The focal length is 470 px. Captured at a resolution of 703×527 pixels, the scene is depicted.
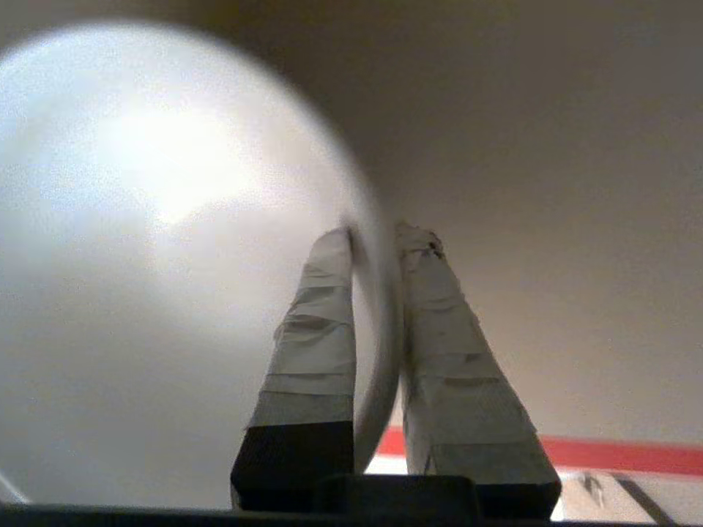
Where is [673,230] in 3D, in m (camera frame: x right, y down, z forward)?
(0.105, -0.011, 0.156)

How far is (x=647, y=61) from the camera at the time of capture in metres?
0.155

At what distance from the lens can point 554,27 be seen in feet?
0.514

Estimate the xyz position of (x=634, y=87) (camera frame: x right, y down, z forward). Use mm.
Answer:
(92, -58, 156)

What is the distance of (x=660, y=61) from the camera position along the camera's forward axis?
154 millimetres

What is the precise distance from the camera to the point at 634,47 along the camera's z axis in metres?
0.155

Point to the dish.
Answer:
(105, 257)

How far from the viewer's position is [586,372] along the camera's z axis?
0.169m

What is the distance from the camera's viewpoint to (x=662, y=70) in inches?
6.08

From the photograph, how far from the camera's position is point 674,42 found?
0.502 feet

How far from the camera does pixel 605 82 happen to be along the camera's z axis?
0.517ft
